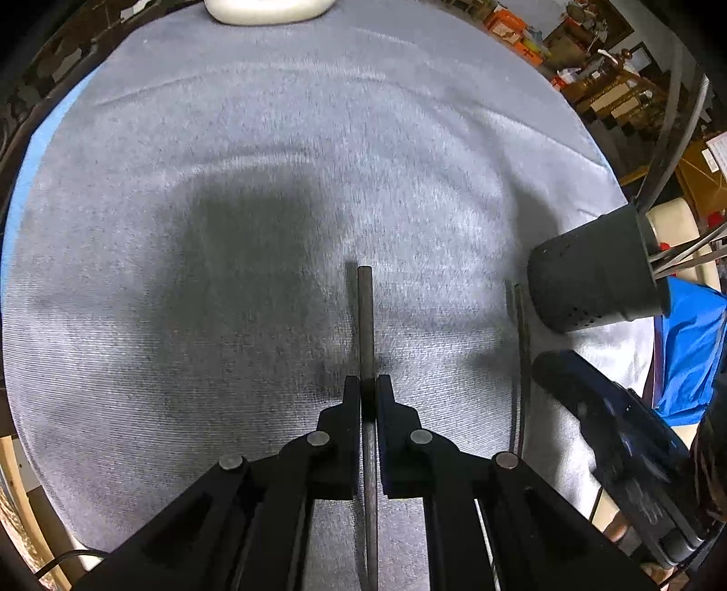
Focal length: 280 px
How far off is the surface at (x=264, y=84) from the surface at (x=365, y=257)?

15.6 centimeters.

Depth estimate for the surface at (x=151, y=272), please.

11.0 centimeters.

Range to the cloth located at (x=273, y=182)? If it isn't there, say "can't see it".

13.6 centimeters.

